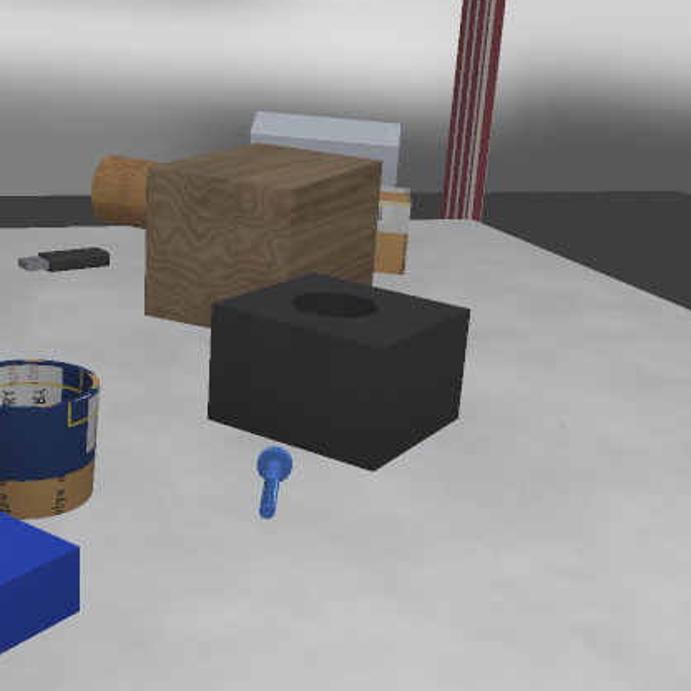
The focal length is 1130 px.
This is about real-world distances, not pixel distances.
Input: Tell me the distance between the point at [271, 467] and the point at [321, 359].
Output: 0.045 metres
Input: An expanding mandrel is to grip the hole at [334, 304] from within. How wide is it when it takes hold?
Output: 0.034 metres
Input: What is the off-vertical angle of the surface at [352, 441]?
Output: 0°
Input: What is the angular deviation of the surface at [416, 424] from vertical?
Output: 0°
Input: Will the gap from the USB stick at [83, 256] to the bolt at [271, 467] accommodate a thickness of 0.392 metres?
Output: no
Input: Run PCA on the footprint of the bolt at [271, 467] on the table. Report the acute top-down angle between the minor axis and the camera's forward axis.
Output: 90°
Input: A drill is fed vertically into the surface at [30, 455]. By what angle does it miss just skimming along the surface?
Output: 3°
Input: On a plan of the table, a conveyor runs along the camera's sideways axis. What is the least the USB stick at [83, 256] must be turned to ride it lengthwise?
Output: 40°
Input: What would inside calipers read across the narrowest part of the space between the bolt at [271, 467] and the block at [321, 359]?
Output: 0.024 metres
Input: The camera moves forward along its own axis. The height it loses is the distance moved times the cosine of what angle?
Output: 72°
